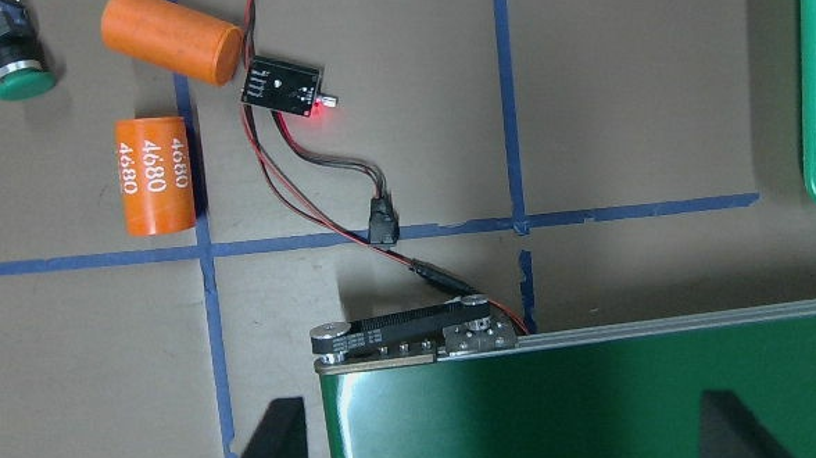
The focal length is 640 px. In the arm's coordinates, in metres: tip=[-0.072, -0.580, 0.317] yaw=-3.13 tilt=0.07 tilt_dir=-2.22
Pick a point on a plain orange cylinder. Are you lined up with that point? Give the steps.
Plain orange cylinder: pixel (146, 28)
Going straight down, the gripper lands at: (450, 227)
Gap right in the picture ≈ -0.199 m
Gap up in the picture ≈ 0.144 m
Picture right, in the arm's axes = (cos(yaw), sin(yaw)) = (cos(-3.13), sin(-3.13)) = (-1.000, -0.012)
Picture up, in the arm's axes = (-sin(yaw), cos(yaw)) = (0.012, -1.000)
Move = gap right × picture right + gap up × picture up = -0.199 × (-1.000, -0.012) + 0.144 × (0.012, -1.000) = (0.201, -0.142) m
Goal = tip + move = (-0.072, -0.580) + (0.201, -0.142) = (0.129, -0.722) m
Length of the move = √(0.201² + (-0.142)²) = 0.246 m
Lined up (within 0.02 m)? 0.246 ≥ 0.02, so no
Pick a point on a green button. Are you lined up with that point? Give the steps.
Green button: pixel (20, 85)
Going straight down, the gripper lands at: (450, 227)
Gap right in the picture ≈ -0.297 m
Gap up in the picture ≈ 0.111 m
Picture right, in the arm's axes = (cos(yaw), sin(yaw)) = (cos(-3.13), sin(-3.13)) = (-1.000, -0.012)
Picture up, in the arm's axes = (-sin(yaw), cos(yaw)) = (0.012, -1.000)
Move = gap right × picture right + gap up × picture up = -0.297 × (-1.000, -0.012) + 0.111 × (0.012, -1.000) = (0.298, -0.107) m
Goal = tip + move = (-0.072, -0.580) + (0.298, -0.107) = (0.226, -0.687) m
Length of the move = √(0.298² + (-0.107)²) = 0.317 m
Lined up (within 0.02 m)? 0.317 ≥ 0.02, so no
